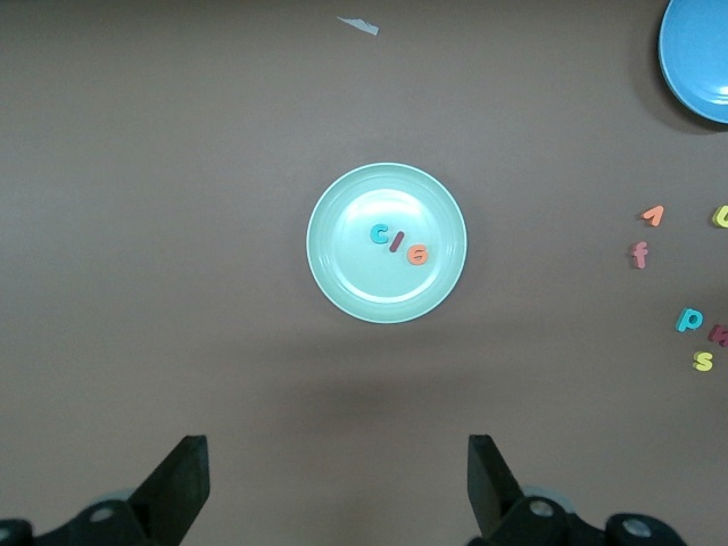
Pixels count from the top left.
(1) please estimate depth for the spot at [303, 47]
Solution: 54.4 centimeters
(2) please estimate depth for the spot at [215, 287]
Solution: 57.7 centimeters
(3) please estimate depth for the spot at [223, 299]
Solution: 57.8 centimeters
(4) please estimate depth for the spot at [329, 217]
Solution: 55.2 centimeters
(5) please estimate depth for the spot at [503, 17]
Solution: 53.3 centimeters
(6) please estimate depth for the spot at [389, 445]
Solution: 59.1 centimeters
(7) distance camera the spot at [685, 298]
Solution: 56.1 centimeters
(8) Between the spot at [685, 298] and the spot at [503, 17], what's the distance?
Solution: 42.2 centimeters
